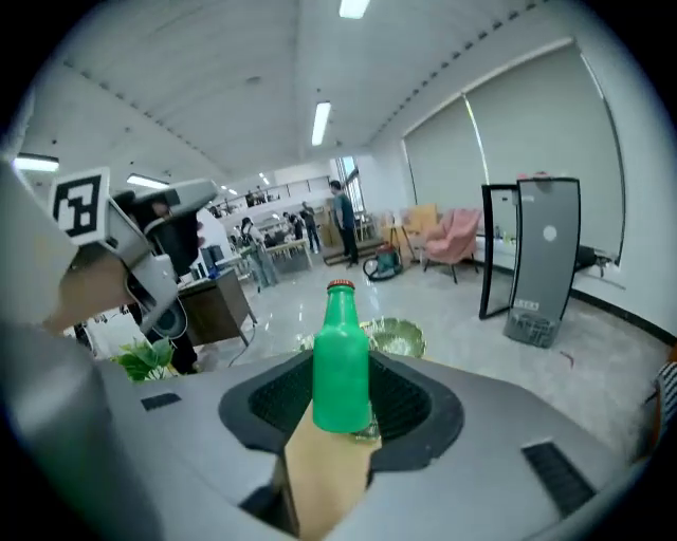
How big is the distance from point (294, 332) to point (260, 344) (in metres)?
0.380

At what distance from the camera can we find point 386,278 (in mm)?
2382

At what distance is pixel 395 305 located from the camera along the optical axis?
1.676 m

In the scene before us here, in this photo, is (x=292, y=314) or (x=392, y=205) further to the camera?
(x=392, y=205)

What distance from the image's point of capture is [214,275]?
1.297 meters

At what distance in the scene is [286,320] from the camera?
1.855 metres

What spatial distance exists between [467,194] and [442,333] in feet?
7.697

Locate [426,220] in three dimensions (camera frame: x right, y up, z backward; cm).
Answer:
(167.7, 101.0, -279.0)

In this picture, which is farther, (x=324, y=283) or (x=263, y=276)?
(x=263, y=276)

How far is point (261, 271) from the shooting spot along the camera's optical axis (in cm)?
325.8

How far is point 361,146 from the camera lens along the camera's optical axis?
11.872ft

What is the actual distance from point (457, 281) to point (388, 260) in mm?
1078

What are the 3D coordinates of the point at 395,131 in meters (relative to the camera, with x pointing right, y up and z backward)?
(1.176, 3.009, -2.656)

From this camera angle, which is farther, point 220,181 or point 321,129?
point 220,181

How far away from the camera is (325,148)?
11.283ft

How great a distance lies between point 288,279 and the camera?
3.509 metres

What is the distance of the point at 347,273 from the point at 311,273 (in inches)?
37.60
